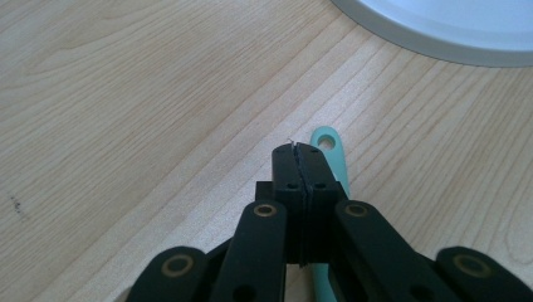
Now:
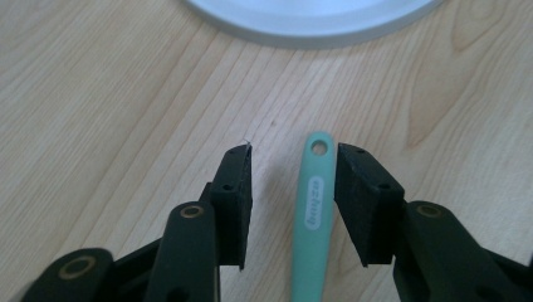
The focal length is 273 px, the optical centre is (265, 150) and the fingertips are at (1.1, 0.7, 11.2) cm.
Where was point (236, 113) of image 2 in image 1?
[367, 107]
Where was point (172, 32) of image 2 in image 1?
[308, 15]
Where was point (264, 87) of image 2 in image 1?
[400, 87]
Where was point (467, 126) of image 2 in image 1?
out of view
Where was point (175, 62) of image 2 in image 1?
[306, 42]
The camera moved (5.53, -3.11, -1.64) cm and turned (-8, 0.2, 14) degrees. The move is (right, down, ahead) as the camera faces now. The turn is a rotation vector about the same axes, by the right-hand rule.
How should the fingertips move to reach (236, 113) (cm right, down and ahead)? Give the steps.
Same point in image 1: (367, 107)
Lens distortion: small
Corrected for the turn = (367, 107) rotated by (8, -0.2, -14) degrees = (351, 43)
Parallax in x = 351 - 236 = 115 px
Pixels from centre = 351 - 265 = 86 px
Depth = (focal length * move right - pixels from centre * move ahead) / parallax = (273 * 5.53 - 86 * (-1.64)) / 115 = (1509.69 - (-141.04)) / 115 = 1650.73 / 115 = 14.4 cm
Right of the camera = (x - centre x) * depth / focal length = (236 - 265) * 14.4 / 273 = -1.5 cm
Down from the camera = (y - centre y) * depth / focal length = (113 - 150) * 14.4 / 273 = -2.0 cm
From the fingertips = (right, down, depth) - fingertips = (-1.5, -2.0, 14.4) - (1.1, 0.7, 11.2) = (-2.6, -2.7, 3.2) cm
Would the fingertips close on that exact spot? no
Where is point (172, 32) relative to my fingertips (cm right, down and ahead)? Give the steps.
Same point in image 1: (308, 15)
Lens distortion: small
Corrected for the turn = (308, 15) rotated by (8, -0.2, -14) degrees = (269, -43)
Parallax in x = 269 - 172 = 97 px
Pixels from centre = 269 - 265 = 4 px
Depth = (focal length * move right - pixels from centre * move ahead) / parallax = (273 * 5.53 - 4 * (-1.64)) / 97 = (1509.69 - (-6.56)) / 97 = 1516.25 / 97 = 15.6 cm
Right of the camera = (x - centre x) * depth / focal length = (172 - 265) * 15.6 / 273 = -5.3 cm
Down from the camera = (y - centre y) * depth / focal length = (32 - 150) * 15.6 / 273 = -6.7 cm
From the fingertips = (right, down, depth) - fingertips = (-5.3, -6.7, 15.6) - (1.1, 0.7, 11.2) = (-6.4, -7.4, 4.4) cm
Would the fingertips close on that exact spot? no
